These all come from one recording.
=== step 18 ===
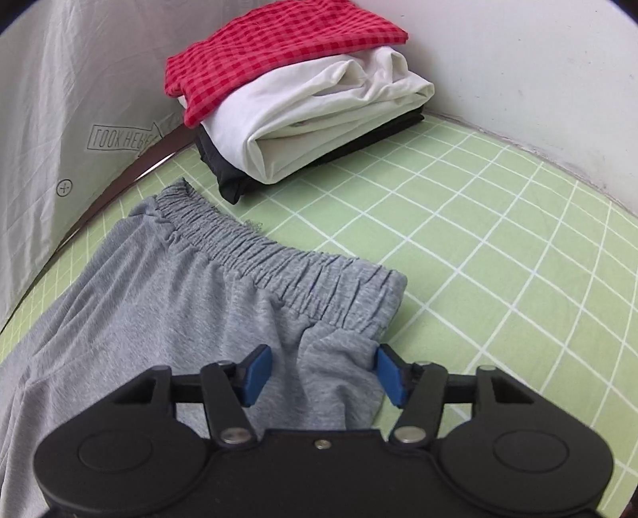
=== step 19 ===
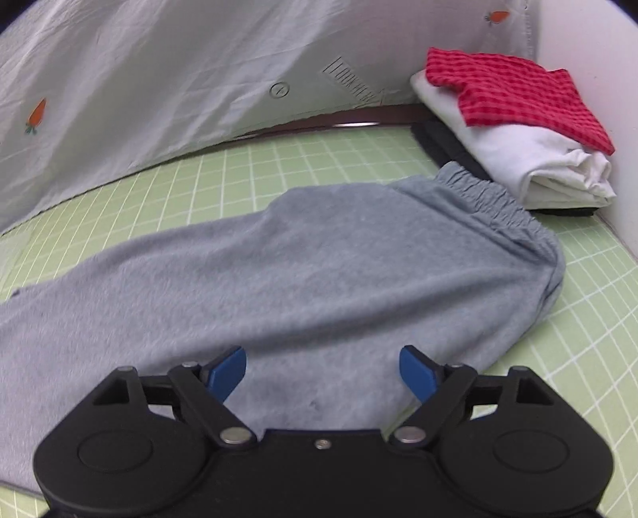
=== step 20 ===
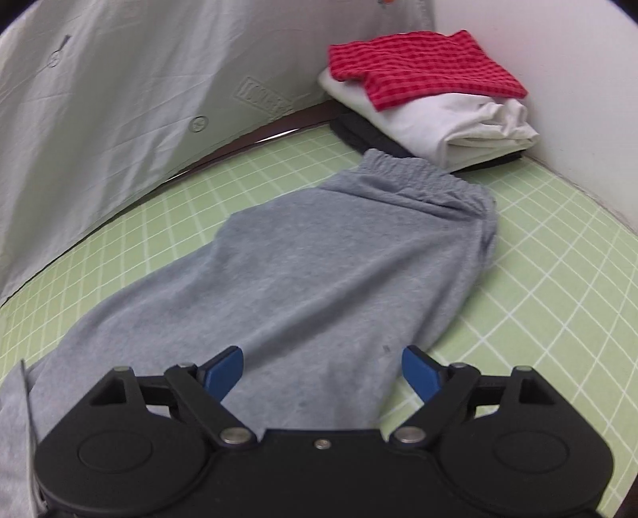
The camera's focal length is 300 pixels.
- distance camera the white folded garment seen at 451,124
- about 267 mm
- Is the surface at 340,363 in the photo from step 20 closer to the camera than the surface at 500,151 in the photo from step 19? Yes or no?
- yes
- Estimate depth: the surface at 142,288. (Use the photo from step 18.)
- about 213 mm
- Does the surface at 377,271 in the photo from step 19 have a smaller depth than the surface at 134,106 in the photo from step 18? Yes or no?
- yes
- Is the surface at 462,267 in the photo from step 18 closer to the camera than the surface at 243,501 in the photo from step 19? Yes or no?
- no
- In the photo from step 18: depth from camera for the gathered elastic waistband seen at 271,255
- about 207 mm
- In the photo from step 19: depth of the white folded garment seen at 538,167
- about 221 mm
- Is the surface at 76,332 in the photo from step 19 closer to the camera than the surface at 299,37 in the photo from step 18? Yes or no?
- yes
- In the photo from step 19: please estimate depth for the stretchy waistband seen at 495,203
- about 250 mm
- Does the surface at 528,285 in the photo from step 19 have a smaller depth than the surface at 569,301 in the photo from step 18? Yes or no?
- no
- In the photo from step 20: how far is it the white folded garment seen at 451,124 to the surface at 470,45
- about 253 mm
